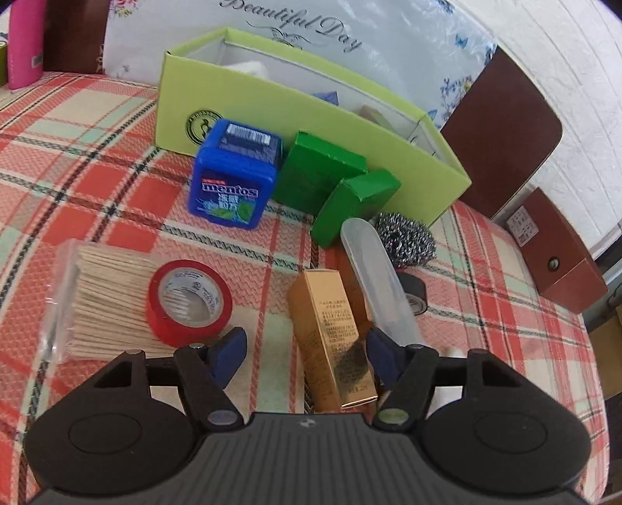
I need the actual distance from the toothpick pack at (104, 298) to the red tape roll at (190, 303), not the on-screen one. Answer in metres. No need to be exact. 0.05 m
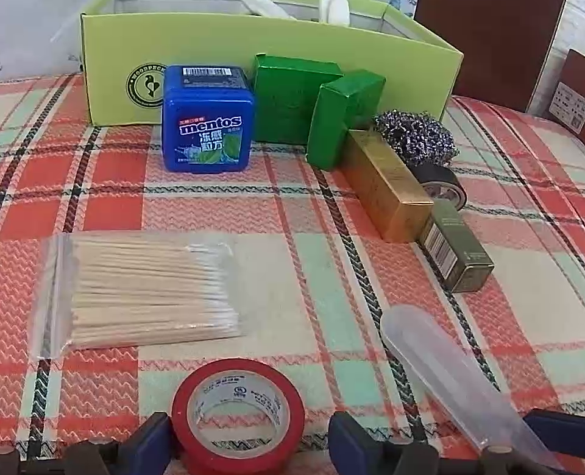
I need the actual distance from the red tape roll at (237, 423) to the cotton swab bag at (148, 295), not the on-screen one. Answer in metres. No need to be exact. 0.08 m
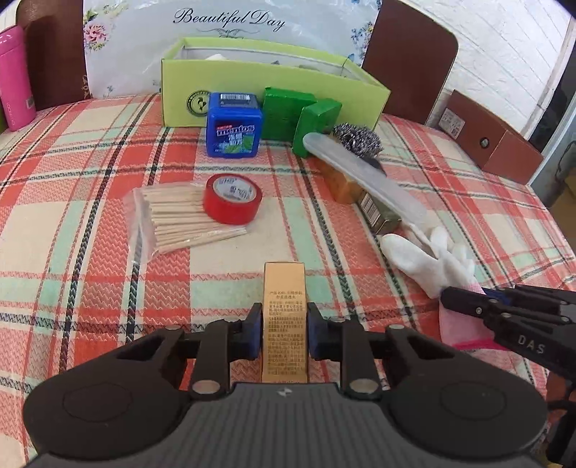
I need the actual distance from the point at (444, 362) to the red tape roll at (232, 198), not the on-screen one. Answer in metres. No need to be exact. 0.18 m
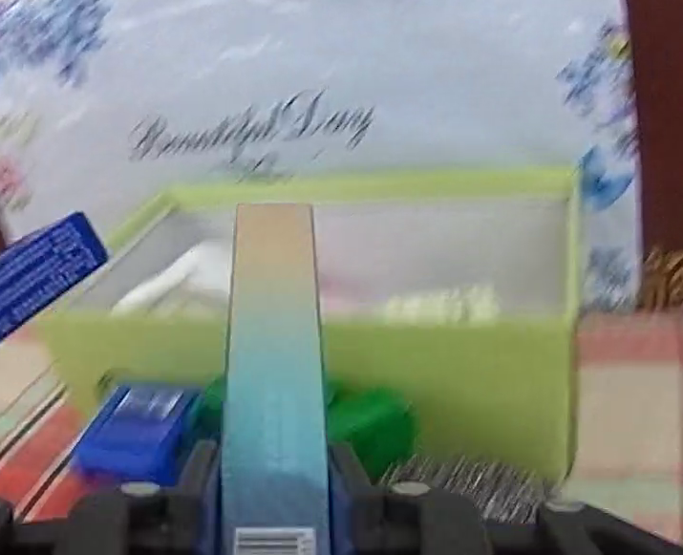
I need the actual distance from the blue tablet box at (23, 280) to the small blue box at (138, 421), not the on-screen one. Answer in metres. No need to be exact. 0.15 m
